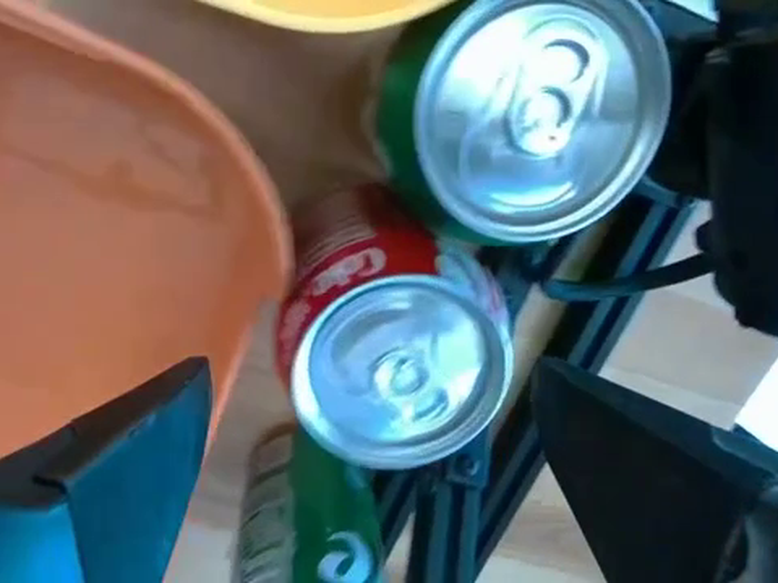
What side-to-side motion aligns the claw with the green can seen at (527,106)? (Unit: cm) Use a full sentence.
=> The side-to-side move that centers the gripper on the green can seen at (527,106) is 3.2 cm to the right.
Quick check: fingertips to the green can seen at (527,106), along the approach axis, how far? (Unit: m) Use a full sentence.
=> The approach-axis offset between the TCP and the green can seen at (527,106) is 0.026 m.
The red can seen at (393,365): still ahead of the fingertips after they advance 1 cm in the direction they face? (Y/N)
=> Y
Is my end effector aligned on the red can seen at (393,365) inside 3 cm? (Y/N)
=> Y
